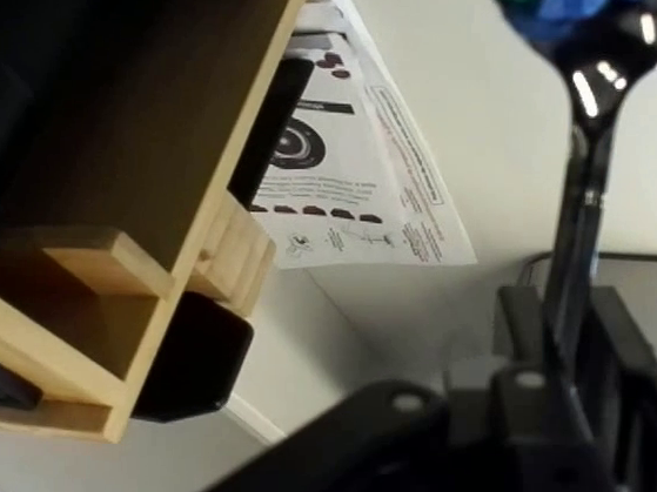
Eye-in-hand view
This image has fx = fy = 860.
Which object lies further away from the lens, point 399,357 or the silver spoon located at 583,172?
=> point 399,357
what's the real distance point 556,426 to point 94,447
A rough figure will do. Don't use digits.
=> three hundred fifty-seven millimetres
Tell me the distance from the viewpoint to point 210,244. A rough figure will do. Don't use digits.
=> two hundred eighty-eight millimetres
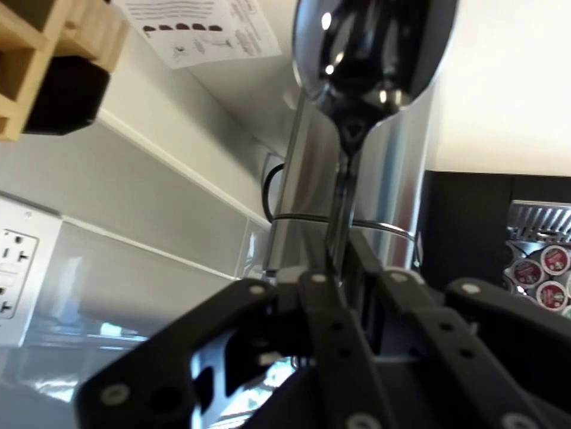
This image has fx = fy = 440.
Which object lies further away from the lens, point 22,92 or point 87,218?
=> point 87,218
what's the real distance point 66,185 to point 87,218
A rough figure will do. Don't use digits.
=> thirty-nine millimetres
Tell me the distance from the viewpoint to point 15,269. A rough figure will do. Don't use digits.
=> three hundred thirty-one millimetres
